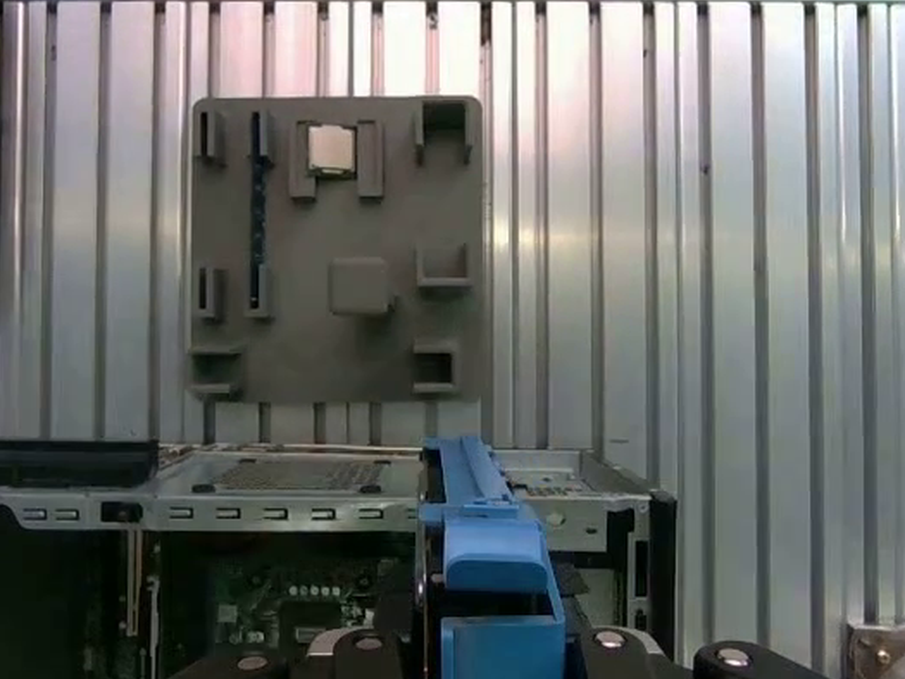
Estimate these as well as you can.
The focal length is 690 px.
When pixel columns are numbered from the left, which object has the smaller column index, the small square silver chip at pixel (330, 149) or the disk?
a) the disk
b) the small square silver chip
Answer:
b
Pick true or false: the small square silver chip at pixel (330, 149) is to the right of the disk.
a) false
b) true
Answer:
a
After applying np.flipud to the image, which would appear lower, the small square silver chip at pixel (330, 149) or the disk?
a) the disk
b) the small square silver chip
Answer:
b
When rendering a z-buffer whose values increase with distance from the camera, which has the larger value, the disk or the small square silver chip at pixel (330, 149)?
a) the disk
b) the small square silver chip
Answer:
b
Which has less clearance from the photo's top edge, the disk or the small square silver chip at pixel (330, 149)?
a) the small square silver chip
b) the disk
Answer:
a
